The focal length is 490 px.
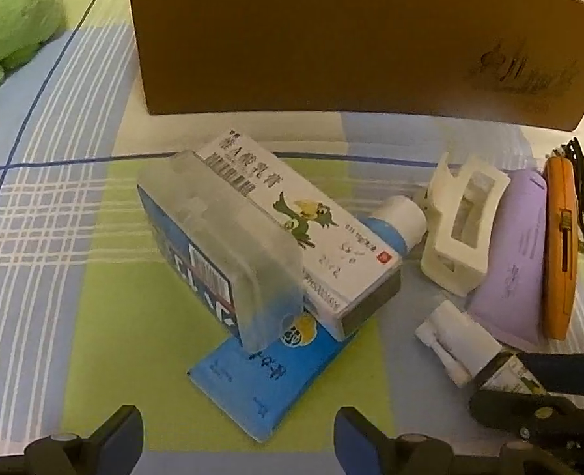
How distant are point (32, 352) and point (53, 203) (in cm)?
9.5

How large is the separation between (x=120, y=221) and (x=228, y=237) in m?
0.10

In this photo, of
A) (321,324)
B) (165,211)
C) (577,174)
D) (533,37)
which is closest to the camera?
(165,211)

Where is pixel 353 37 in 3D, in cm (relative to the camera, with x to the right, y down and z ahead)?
(3.8, -12.0, 27.3)

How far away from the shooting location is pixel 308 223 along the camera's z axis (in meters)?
0.21

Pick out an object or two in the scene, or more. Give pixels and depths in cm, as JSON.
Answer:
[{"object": "checked tablecloth", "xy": [4, 247], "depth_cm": 23.5}, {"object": "medicine carton", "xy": [317, 235], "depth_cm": 20.8}]

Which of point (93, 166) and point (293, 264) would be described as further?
point (93, 166)

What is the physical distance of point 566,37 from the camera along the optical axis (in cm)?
27.5

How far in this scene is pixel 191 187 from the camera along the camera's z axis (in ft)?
0.65

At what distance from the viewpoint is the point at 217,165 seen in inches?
9.62

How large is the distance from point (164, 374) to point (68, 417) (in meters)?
0.05

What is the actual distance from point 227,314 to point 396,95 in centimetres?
20.3

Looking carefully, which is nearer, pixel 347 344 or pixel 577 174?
pixel 347 344

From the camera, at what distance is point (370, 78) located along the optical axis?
30.1cm

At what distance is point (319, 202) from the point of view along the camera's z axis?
0.718ft

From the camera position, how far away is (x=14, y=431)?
6.92 inches

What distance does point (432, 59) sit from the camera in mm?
291

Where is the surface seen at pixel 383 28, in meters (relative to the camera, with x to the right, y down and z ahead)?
(0.057, -0.125, 0.269)
